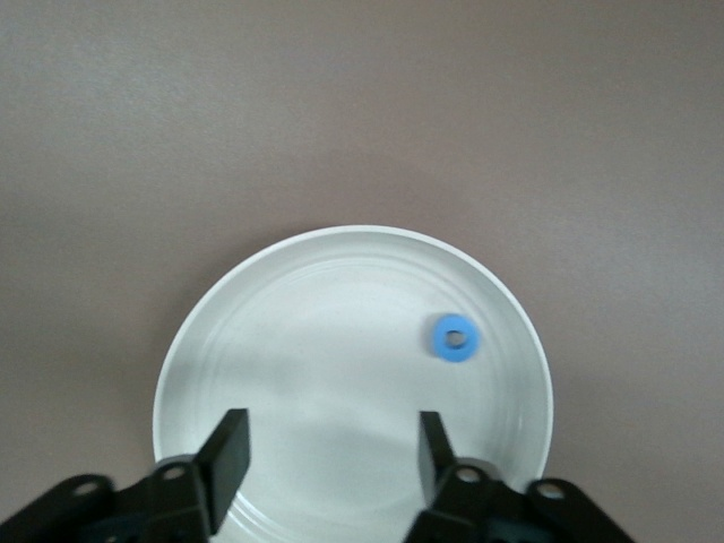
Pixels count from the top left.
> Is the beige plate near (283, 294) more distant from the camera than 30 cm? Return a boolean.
false
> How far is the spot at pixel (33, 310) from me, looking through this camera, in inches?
8.6 in
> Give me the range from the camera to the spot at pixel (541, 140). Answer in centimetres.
23.9 cm
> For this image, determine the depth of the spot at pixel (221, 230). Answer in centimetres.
22.5 cm
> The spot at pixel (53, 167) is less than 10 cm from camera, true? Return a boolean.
false
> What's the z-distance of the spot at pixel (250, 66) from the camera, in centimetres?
22.0 cm
